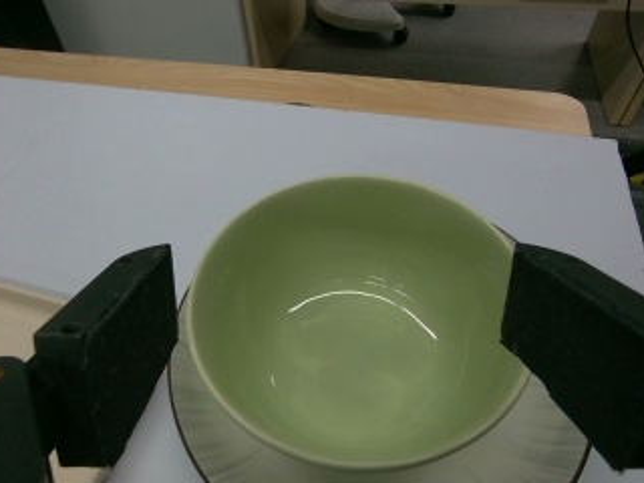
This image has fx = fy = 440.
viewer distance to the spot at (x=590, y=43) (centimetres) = 154.5
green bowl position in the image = (x=359, y=325)
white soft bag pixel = not visible
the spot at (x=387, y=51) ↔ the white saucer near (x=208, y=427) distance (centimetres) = 167.2
